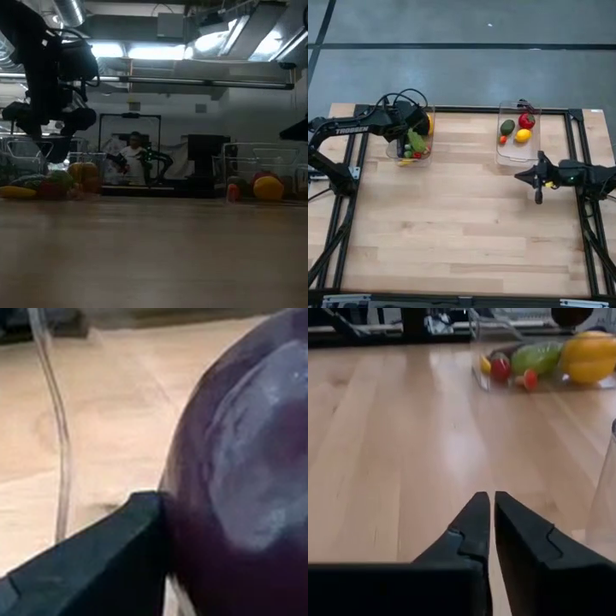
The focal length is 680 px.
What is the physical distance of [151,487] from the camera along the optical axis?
0.24 m

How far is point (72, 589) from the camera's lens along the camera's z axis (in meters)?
0.08

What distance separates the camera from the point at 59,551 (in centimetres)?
8.9

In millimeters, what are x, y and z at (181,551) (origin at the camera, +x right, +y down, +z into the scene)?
(4, 13, 100)

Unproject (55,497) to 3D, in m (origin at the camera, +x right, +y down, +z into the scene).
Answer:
(-0.033, 0.012, 0.249)

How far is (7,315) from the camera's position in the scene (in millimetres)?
258

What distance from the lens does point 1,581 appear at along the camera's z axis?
0.265 feet

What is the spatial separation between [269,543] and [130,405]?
166 mm

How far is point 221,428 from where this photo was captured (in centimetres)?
9.7

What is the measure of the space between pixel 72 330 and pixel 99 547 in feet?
0.63

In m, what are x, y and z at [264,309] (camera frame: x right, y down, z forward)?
(0.041, -0.056, 0.245)

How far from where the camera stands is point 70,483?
0.816 ft

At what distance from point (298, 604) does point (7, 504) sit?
0.18 meters

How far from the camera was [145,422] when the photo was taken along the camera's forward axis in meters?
0.25

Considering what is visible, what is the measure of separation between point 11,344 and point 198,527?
0.643 ft

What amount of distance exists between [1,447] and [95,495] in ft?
0.14

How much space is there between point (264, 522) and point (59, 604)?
3.0cm

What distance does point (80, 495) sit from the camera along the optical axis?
0.25 m
